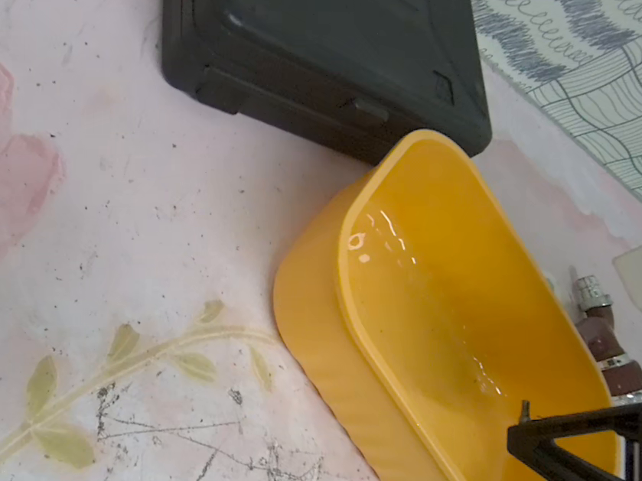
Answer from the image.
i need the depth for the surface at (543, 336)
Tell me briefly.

The estimated depth of the surface at (543, 336) from the camera is 41.8 cm.

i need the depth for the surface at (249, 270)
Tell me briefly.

The estimated depth of the surface at (249, 270) from the camera is 30.4 cm.

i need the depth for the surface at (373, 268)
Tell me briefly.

The estimated depth of the surface at (373, 268) from the camera is 38.2 cm.

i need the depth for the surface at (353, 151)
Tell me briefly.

The estimated depth of the surface at (353, 151) from the camera is 38.8 cm.

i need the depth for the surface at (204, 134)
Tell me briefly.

The estimated depth of the surface at (204, 134) from the camera is 30.7 cm.

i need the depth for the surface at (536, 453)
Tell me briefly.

The estimated depth of the surface at (536, 453) from the camera is 33.4 cm.

